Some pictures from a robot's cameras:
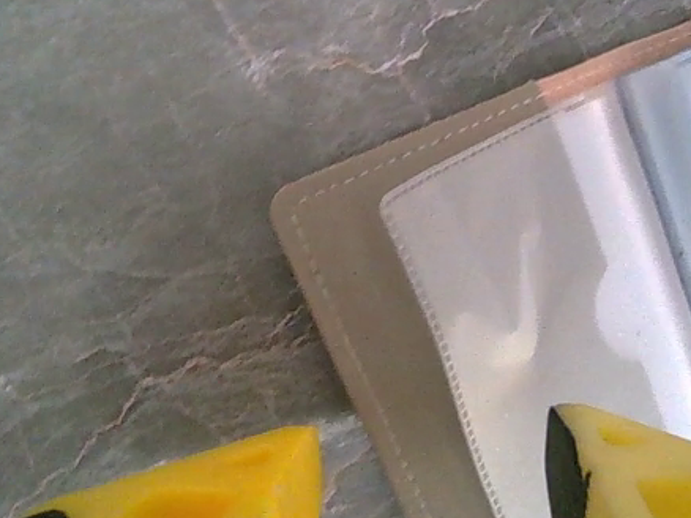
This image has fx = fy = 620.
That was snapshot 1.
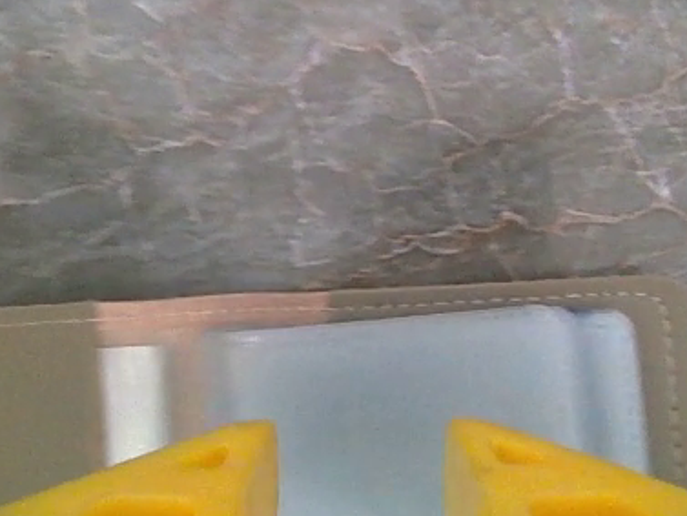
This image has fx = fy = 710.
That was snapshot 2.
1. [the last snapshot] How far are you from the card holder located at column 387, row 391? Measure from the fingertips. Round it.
The fingertips are 1 inch from the card holder located at column 387, row 391.
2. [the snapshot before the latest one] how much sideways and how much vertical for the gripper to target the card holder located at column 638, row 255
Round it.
You'd go 2 inches right and 0 inches up.
